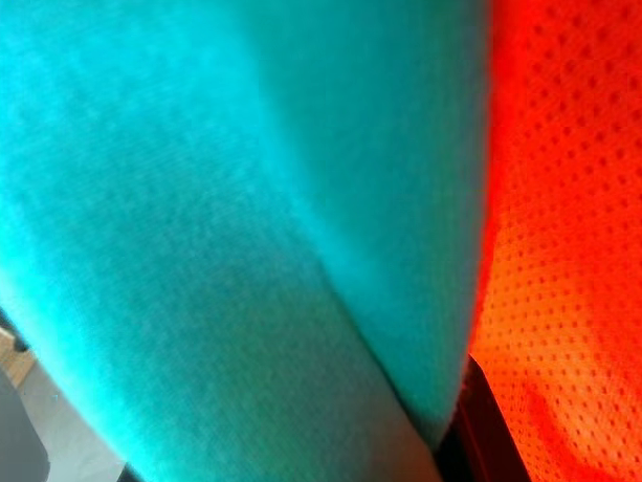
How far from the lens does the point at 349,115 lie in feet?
0.185

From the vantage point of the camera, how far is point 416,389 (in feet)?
0.198

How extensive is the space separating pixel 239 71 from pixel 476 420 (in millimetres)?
61

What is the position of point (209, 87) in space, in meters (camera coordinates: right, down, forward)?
(-0.013, -0.018, 0.048)

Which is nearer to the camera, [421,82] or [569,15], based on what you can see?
[421,82]

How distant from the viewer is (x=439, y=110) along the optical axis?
0.058 metres

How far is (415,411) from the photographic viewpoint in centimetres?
6.1

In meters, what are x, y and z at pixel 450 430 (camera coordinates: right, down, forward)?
(0.020, 0.029, 0.063)

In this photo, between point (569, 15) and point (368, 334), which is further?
point (569, 15)

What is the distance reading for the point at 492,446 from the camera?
0.064 m

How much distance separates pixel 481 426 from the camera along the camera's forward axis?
0.211ft

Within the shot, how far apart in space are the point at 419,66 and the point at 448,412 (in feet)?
0.166

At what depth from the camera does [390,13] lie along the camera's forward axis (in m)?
0.050

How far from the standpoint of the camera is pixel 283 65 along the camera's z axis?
0.170ft
